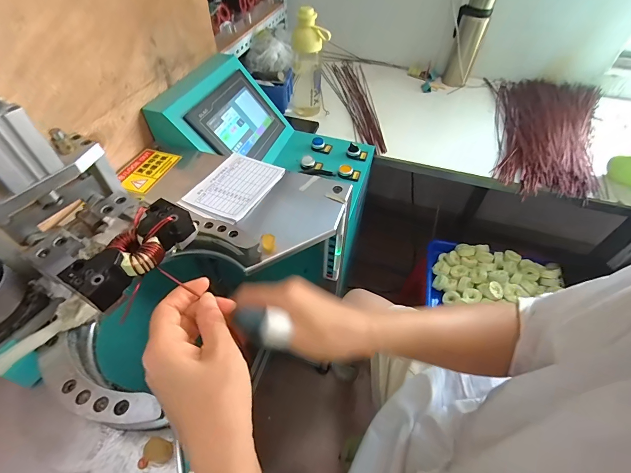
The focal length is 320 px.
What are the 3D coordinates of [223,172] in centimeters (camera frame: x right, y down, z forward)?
(-14.6, -10.2, 50.1)

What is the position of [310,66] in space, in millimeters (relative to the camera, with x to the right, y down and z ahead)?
(-13, -425, 793)

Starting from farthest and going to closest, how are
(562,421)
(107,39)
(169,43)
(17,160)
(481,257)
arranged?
(481,257) > (169,43) > (107,39) > (17,160) > (562,421)

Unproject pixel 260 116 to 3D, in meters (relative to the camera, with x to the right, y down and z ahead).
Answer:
(-0.116, -0.256, 0.674)

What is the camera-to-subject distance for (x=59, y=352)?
0.905ft

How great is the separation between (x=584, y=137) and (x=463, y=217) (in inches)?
24.53

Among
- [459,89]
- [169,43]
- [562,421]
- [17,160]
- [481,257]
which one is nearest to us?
[562,421]

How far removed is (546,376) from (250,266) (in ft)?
0.989

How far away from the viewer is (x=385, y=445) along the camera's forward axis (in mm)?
445

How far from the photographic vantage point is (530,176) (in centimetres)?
68.4

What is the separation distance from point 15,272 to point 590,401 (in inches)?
17.74

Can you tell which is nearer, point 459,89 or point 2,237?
point 2,237

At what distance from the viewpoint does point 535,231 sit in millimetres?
1359

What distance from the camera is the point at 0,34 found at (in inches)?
13.08

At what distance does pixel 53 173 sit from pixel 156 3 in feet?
1.297

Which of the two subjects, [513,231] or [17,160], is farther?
[513,231]

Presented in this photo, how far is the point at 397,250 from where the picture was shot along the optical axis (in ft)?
4.236

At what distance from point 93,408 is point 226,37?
2.717 ft

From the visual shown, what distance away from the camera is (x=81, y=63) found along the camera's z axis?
0.414 meters

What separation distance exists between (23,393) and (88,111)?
1.175 ft

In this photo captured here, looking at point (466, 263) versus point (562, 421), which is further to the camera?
point (466, 263)

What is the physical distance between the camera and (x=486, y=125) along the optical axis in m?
1.013

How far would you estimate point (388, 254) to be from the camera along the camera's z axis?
1.284 m
